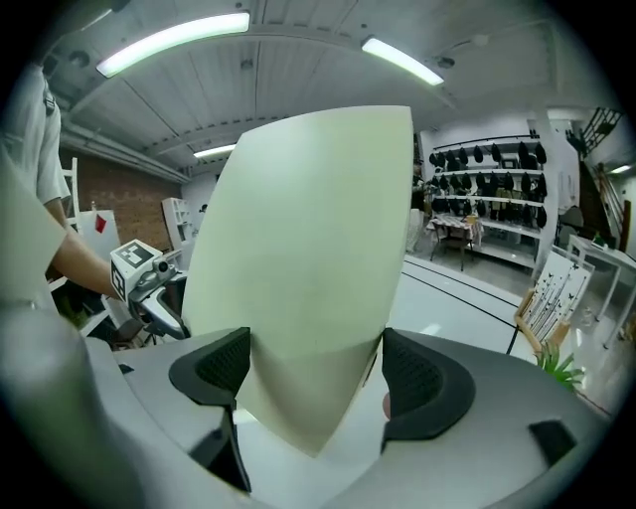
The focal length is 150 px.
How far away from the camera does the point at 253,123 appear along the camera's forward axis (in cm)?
223.8

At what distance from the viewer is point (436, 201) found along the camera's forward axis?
7.510 ft

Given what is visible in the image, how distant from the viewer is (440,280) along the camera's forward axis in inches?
12.93

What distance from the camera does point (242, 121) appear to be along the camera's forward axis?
214.8 cm
